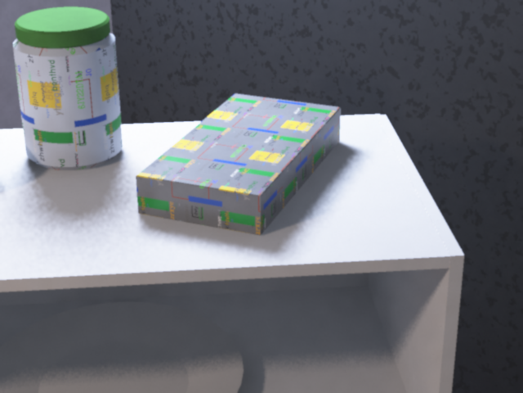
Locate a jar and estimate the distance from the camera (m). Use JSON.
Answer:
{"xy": [68, 88], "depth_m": 0.848}

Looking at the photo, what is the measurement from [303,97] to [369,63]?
125 millimetres

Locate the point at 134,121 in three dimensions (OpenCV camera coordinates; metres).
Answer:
(-0.201, -0.118, 1.579)

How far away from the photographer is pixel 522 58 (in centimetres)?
108.2

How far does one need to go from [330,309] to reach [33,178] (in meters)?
0.349

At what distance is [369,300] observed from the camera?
1059mm

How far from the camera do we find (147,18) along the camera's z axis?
4.839ft

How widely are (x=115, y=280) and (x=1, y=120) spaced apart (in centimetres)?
372.2

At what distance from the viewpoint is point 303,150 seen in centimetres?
84.1

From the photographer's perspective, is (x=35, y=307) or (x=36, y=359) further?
(x=35, y=307)

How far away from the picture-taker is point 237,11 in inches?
53.02

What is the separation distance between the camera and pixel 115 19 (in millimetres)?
1525

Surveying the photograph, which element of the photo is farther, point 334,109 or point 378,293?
point 378,293

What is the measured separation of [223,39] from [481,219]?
1.452 ft

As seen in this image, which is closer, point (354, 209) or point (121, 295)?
point (354, 209)

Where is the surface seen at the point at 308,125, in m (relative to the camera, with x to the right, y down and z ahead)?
(0.042, -0.063, 0.886)

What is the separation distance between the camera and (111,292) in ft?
3.483

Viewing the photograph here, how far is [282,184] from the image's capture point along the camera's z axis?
0.803 m
